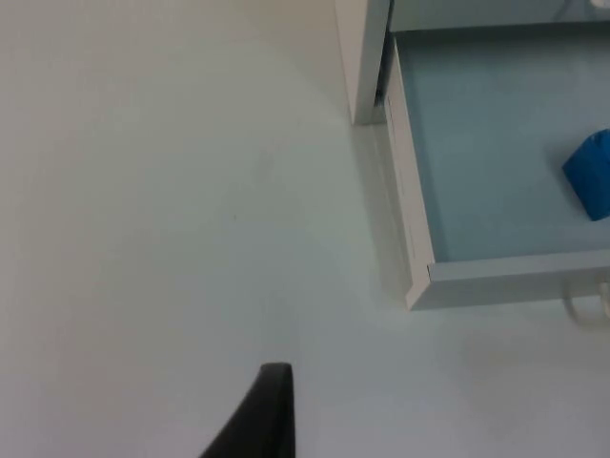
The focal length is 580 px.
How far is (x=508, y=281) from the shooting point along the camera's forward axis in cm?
35.8

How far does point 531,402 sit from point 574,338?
5.6 centimetres

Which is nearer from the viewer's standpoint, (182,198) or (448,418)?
(448,418)

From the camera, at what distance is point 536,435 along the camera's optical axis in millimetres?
373

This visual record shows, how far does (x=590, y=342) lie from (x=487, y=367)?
74 mm

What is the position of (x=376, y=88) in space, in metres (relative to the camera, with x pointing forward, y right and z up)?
(0.447, 0.051, 0.115)

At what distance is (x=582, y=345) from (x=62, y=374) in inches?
13.70

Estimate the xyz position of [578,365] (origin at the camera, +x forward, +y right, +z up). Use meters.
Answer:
(0.394, 0.180, -0.084)

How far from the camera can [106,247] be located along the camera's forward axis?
0.43m

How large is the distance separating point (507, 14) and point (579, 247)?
172 millimetres

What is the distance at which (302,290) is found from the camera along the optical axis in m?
0.41

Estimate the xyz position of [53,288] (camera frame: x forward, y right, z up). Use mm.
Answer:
(415, -179, -35)

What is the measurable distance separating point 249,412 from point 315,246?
337 millimetres

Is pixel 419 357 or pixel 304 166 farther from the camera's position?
pixel 304 166

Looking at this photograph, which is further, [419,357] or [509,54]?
[509,54]

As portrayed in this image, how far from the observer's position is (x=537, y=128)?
0.47 metres

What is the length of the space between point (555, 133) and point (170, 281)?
319mm

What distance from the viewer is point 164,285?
41.6 cm

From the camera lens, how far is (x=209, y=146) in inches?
18.56

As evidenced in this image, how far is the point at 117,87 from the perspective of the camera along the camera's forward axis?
498mm

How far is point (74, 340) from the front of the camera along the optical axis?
0.40 metres
